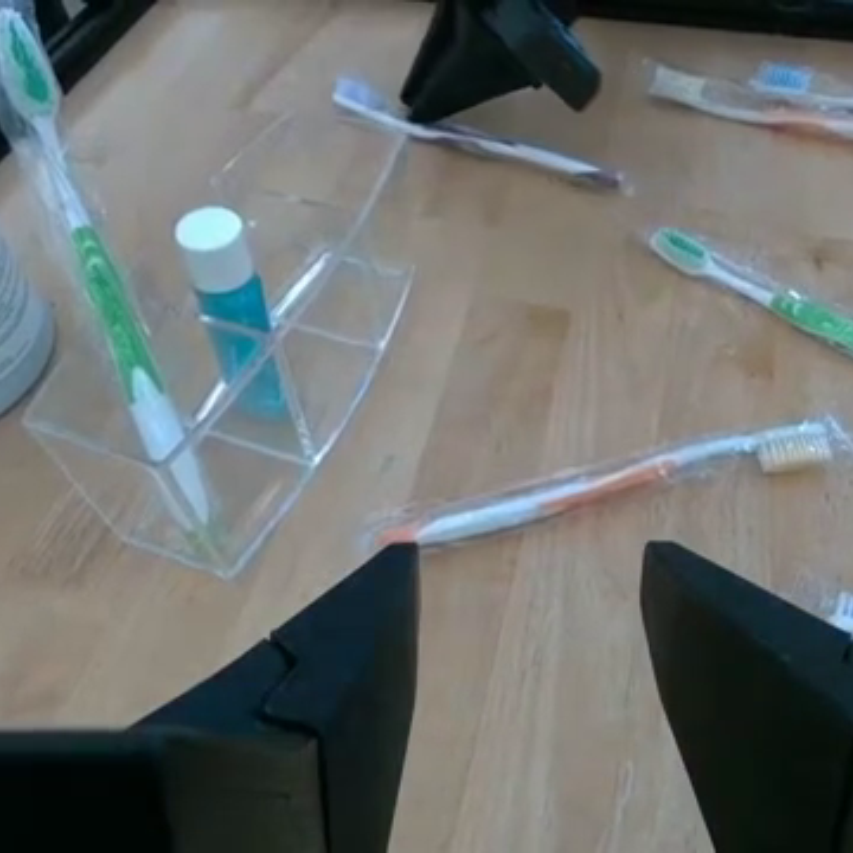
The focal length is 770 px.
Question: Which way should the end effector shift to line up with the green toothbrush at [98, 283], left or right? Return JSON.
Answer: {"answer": "left"}

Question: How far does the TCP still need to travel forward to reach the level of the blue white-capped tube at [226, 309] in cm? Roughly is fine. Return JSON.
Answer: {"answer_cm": 17}

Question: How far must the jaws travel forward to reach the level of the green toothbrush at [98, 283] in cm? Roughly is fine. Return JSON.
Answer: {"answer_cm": 16}

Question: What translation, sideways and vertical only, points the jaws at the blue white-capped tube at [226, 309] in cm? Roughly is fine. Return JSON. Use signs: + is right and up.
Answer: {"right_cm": -9, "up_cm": 0}

